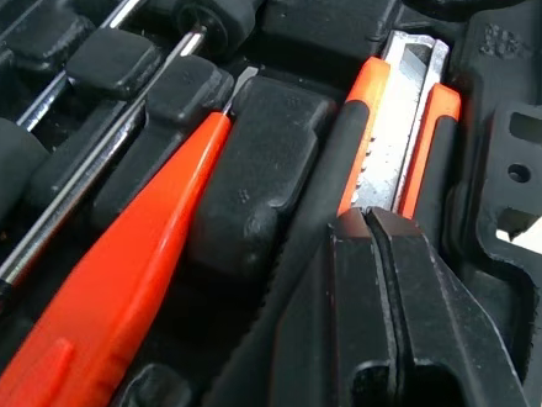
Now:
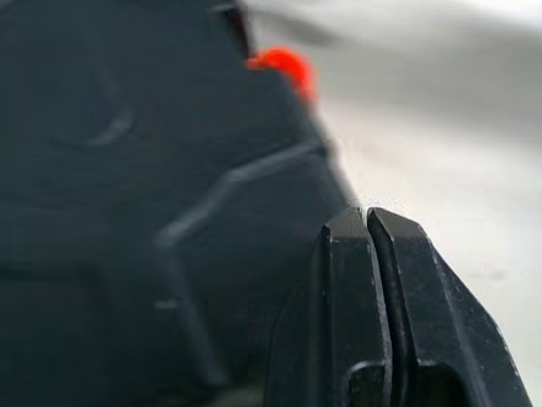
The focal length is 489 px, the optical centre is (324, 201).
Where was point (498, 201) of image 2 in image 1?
out of view
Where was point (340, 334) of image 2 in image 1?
on the gripper
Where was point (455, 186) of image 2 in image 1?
out of view
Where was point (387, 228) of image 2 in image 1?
on the gripper
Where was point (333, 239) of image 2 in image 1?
on the gripper
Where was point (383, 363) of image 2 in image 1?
on the gripper
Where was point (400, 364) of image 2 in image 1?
on the gripper
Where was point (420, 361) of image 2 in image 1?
on the gripper
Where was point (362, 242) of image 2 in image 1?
on the gripper
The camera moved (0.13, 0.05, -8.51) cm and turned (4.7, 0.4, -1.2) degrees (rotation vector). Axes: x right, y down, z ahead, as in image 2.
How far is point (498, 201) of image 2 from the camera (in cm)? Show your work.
In image 1: out of view, so can't triangulate
Depth by eye ≈ 21.3 cm
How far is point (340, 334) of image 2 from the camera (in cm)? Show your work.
In image 1: it moves with the camera, so can't triangulate
Depth by eye ≈ 6.1 cm
